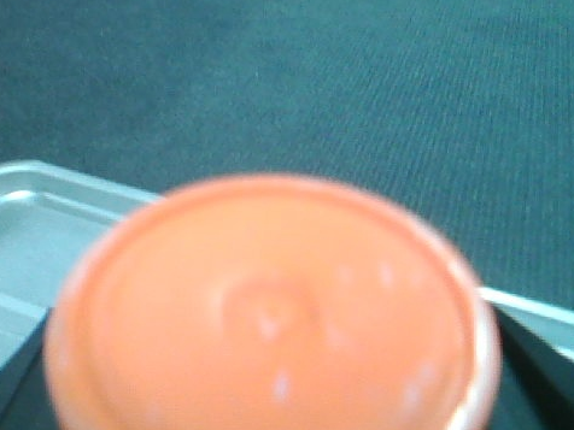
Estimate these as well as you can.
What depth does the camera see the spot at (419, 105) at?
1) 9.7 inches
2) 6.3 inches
1

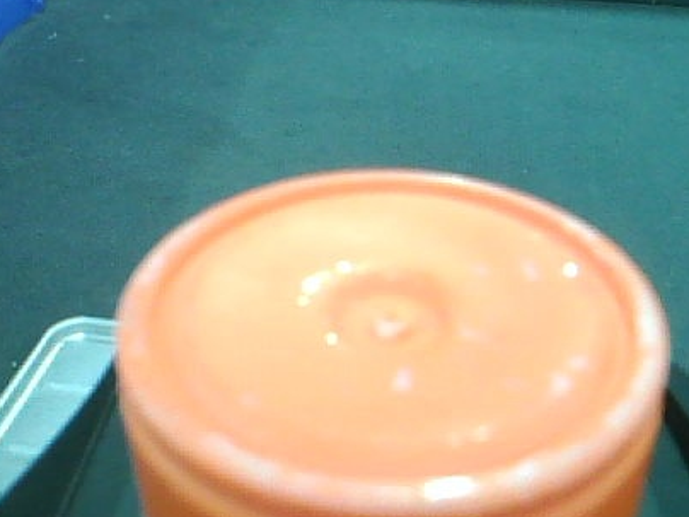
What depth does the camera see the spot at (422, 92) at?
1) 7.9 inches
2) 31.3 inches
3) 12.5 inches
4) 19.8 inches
2

